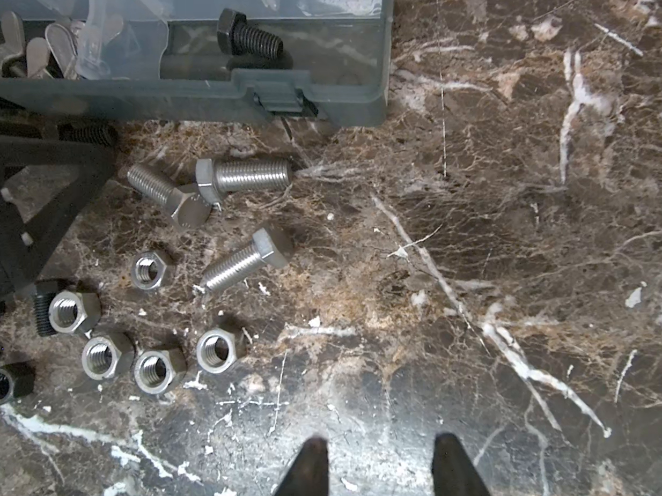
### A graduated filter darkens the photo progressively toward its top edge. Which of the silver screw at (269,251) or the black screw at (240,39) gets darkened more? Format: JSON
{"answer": "the black screw"}

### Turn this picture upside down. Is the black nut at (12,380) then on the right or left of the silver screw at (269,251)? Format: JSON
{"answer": "right"}

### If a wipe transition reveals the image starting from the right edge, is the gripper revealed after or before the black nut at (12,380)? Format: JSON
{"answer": "before"}

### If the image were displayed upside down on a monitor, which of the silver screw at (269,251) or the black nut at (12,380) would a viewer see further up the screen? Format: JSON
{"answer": "the black nut"}

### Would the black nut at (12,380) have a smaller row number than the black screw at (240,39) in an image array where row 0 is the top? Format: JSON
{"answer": "no"}

